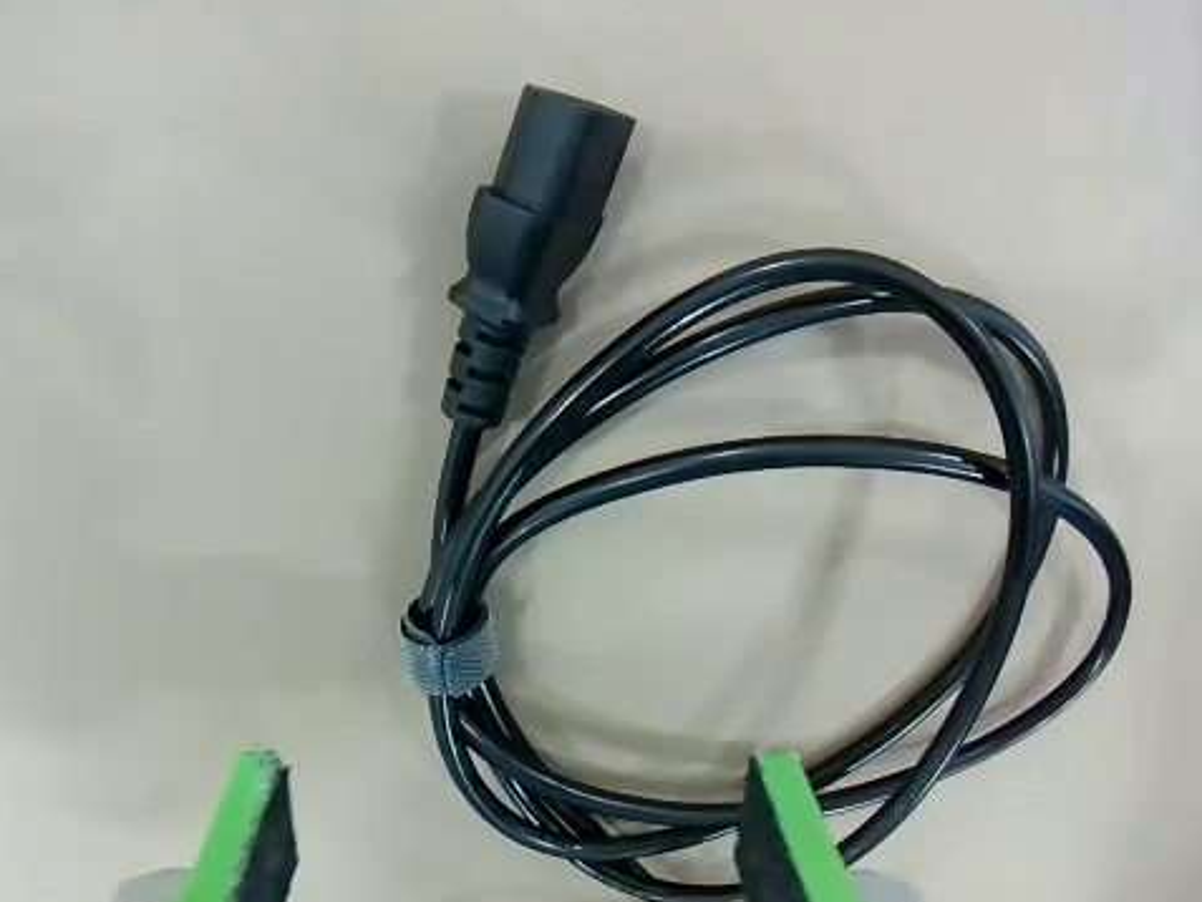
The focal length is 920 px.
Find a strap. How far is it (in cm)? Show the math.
Location: (444, 651)
Endpoints: (408, 660), (498, 651)
Span in pixels = √((498 - 408)² + (660 - 651)²) = 90 px
Physical span ≈ 1.9 cm
Distance = focal length × physical span / span in pixels = 920 × 1.9 / 90 = 19.4 cm
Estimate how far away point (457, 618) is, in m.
0.182
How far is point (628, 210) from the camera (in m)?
0.162
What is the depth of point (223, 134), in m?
0.163
